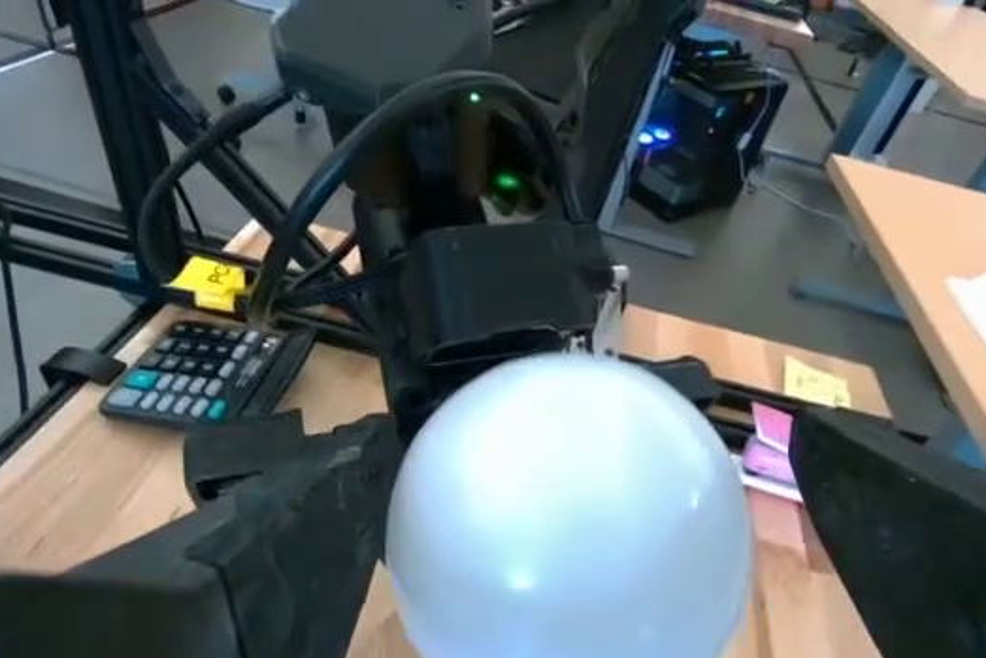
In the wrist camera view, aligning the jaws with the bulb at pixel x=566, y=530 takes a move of 0.5 cm to the left and 0.4 cm down.
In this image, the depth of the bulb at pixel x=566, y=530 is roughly 9.3 cm.
